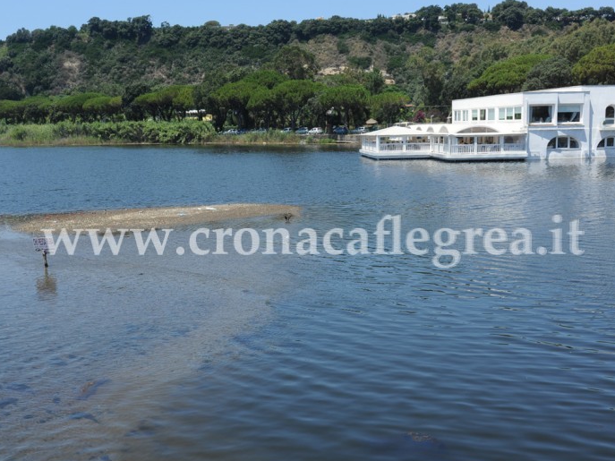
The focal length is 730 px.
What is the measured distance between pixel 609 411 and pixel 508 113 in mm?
65105

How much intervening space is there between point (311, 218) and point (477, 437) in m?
25.8

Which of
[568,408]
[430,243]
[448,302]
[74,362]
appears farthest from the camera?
[430,243]

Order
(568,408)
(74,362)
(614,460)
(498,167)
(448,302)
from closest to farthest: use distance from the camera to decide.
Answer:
(614,460) < (568,408) < (74,362) < (448,302) < (498,167)

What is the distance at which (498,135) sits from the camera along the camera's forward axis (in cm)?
7118

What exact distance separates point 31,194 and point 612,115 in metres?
54.2

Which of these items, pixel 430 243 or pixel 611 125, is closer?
pixel 430 243

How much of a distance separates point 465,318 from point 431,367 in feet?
12.3

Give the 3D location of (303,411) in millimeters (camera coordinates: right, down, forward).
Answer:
(-71, 2884, 11669)

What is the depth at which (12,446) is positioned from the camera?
10.8 meters

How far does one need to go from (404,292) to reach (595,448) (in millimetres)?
10093

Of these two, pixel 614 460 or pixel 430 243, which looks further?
pixel 430 243

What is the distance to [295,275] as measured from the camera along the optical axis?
891 inches

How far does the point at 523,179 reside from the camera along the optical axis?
174 ft

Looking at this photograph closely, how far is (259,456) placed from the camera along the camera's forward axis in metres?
10.1

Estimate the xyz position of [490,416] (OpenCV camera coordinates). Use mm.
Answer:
(2790, 2845, 11158)

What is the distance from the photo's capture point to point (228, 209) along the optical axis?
39014 mm

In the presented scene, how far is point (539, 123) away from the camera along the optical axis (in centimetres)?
7036

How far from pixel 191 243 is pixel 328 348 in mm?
14984

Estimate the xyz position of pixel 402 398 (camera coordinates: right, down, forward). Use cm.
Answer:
(156, 277, 1202)

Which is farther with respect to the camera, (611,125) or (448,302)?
(611,125)

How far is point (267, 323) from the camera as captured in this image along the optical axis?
56.4ft

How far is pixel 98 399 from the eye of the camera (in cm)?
1257
